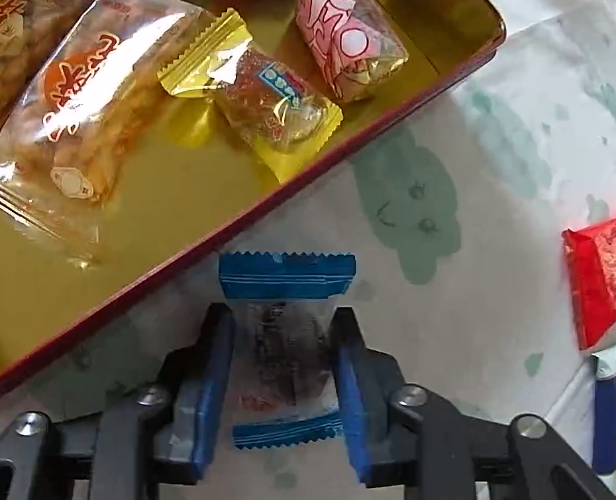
The depth at the red packet at (611, 272) is 174 mm.
The small blue-ended snack packet at (286, 342) and the spot at (205, 339) are 32 mm apart.
The camera sees the small blue-ended snack packet at (286, 342) at a depth of 126 mm.
The spot at (206, 238) sits 81 mm from the camera.
The photo places the spot at (132, 230) at a depth of 126 mm.
Looking through the camera, the gold-wrapped sweet at (259, 90) is about 122 mm away.
